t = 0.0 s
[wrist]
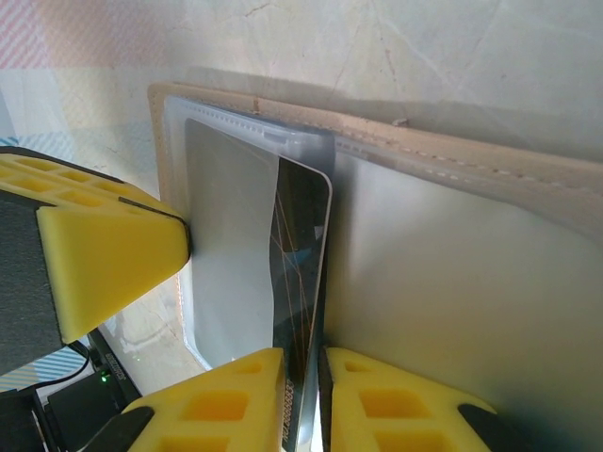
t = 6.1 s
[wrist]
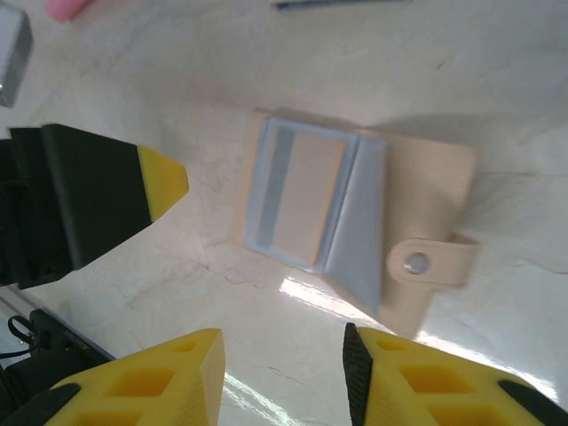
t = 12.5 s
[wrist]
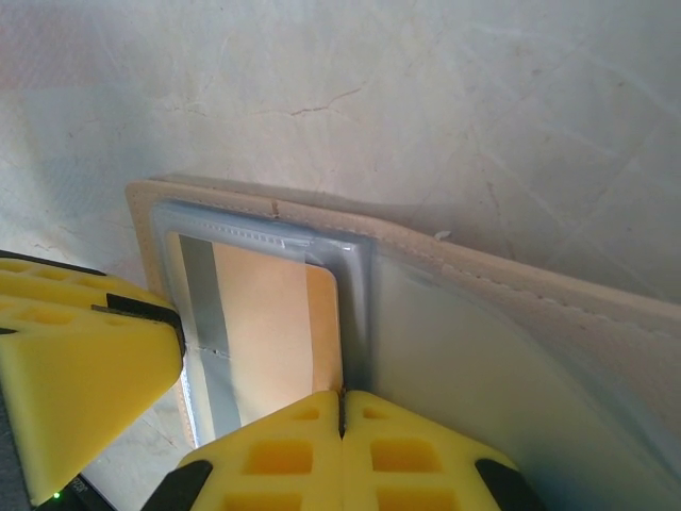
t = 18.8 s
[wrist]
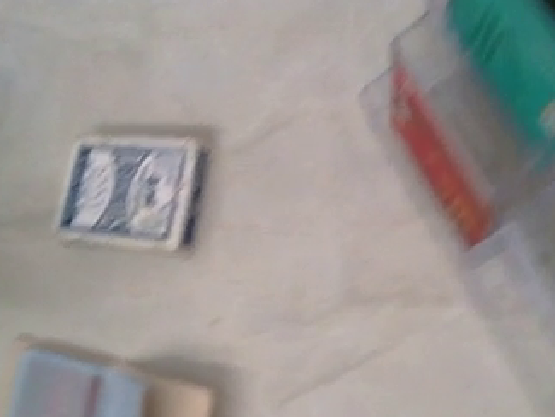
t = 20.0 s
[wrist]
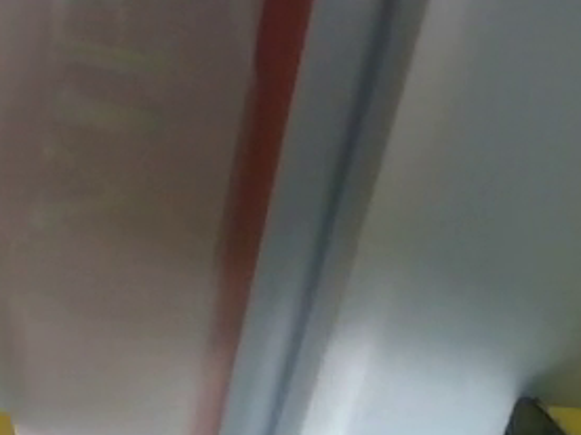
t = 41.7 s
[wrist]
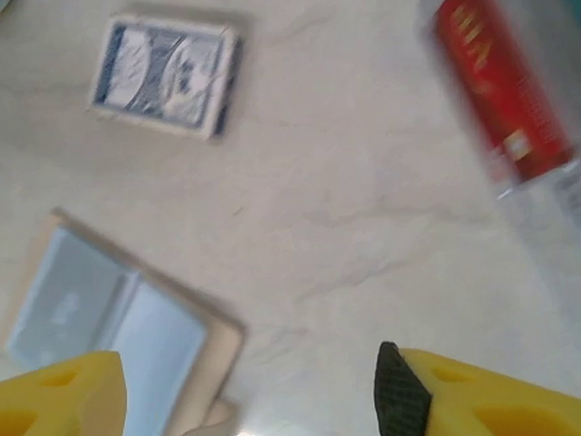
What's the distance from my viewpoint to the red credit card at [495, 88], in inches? about 9.1 inches
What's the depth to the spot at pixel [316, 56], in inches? about 11.3 inches
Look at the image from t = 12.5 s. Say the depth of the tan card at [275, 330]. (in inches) about 4.2 inches
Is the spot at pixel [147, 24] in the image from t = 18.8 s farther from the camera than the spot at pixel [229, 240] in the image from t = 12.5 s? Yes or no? yes
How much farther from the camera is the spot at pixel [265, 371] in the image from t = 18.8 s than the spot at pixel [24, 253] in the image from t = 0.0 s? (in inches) 10.4 inches
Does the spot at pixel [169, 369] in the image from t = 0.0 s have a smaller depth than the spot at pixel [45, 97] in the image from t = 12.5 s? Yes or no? no
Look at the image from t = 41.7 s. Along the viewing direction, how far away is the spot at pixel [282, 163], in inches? about 11.6 inches
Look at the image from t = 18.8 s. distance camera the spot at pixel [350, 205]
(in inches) about 14.1 inches
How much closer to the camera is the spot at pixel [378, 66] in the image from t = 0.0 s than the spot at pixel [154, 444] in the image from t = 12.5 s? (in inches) 5.6 inches
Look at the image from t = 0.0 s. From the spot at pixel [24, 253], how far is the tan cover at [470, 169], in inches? about 3.8 inches
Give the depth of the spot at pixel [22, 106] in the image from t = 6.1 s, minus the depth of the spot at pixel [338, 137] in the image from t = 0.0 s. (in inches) 13.6 inches
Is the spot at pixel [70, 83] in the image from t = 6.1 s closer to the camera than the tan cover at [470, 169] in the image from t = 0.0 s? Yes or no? no
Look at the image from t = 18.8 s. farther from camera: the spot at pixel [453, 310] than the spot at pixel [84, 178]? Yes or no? no
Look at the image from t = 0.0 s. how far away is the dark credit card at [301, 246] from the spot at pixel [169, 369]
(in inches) about 7.9 inches
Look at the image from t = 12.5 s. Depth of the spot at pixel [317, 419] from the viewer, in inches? about 3.0 inches
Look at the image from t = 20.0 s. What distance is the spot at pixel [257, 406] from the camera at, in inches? about 3.9 inches
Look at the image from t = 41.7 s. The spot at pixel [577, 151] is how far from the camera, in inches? about 8.0 inches
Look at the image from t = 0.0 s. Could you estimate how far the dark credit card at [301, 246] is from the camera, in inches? about 3.2 inches
